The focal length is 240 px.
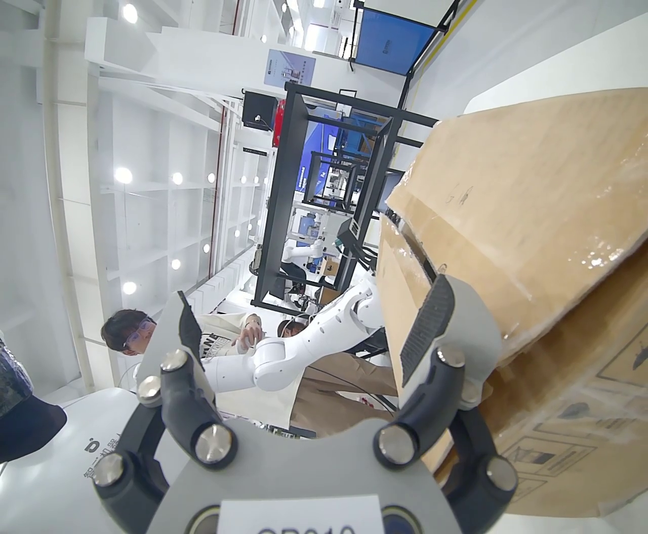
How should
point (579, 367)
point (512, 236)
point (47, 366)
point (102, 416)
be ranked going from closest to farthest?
point (579, 367) < point (512, 236) < point (102, 416) < point (47, 366)

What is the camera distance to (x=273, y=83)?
3.37 meters

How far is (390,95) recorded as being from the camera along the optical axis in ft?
10.98

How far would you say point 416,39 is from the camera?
9.208 feet

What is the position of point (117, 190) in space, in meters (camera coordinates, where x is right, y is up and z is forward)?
(-3.325, 1.312, 3.898)

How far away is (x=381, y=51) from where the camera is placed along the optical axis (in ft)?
10.18

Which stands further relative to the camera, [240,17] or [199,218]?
[199,218]

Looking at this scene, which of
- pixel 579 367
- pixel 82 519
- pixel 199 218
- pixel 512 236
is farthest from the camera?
pixel 199 218

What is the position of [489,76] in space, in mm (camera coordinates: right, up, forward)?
(1177, 1335, 1549)

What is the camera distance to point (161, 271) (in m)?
5.13

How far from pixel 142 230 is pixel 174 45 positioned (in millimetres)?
3175

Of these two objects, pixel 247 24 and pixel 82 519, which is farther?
pixel 247 24

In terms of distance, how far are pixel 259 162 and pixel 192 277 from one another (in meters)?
3.37

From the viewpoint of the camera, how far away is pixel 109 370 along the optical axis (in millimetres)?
3804

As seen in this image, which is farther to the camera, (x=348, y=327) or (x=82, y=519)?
(x=348, y=327)

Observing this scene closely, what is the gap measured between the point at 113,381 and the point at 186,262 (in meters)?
2.78

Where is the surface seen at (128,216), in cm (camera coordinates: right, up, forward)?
(-338.2, 94.2, 425.8)

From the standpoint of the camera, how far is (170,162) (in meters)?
4.88

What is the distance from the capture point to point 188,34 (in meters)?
3.31

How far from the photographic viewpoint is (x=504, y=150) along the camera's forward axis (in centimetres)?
15.1

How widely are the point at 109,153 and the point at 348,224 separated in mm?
4932

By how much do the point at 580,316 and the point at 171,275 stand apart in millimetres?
6332

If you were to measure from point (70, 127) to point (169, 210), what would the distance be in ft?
7.47
